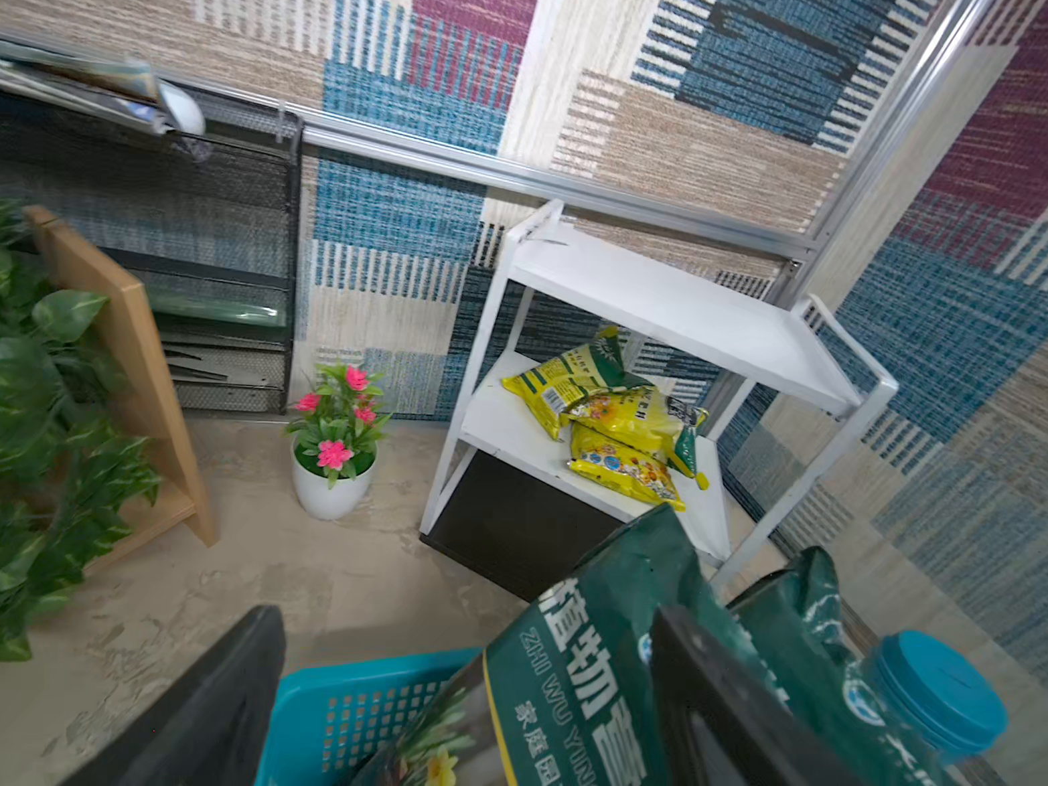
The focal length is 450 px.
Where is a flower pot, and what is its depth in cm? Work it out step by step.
Pixel: (325, 503)
Opposite edges: (292, 477), (365, 493)
Size in pixels = sqrt((365 - 292)^2 + (493 - 477)^2) = 75 px
Physical size: about 8.4 cm
Depth = focal length * physical size / size in pixels = 450 * 8.4 / 75 = 50.4 cm
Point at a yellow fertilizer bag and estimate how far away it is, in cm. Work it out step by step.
Pixel: (611, 463)
Opposite edges: (572, 446), (677, 492)
Size in pixels = sqrt((677 - 572)^2 + (492 - 446)^2) = 115 px
Physical size: about 11.1 cm
Depth = focal length * physical size / size in pixels = 450 * 11.1 / 115 = 43.4 cm
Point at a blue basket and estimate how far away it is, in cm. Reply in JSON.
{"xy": [343, 709], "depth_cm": 32.8}
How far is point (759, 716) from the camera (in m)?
0.07
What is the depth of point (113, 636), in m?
0.40
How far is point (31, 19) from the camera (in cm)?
42.3
